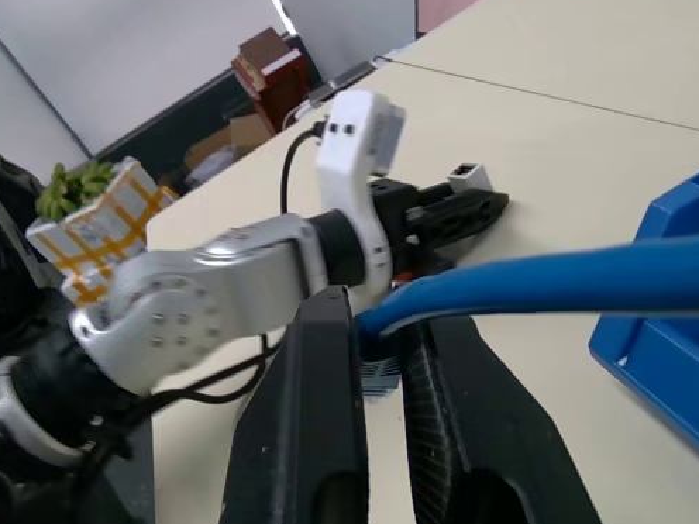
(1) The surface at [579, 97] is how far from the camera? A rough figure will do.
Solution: 42 cm
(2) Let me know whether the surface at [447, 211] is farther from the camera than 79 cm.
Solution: no
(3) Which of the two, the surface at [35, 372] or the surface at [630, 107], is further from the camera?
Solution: the surface at [630, 107]
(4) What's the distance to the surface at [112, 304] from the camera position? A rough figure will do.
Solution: 25 cm
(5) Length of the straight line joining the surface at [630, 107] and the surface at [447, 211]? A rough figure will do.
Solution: 16 cm
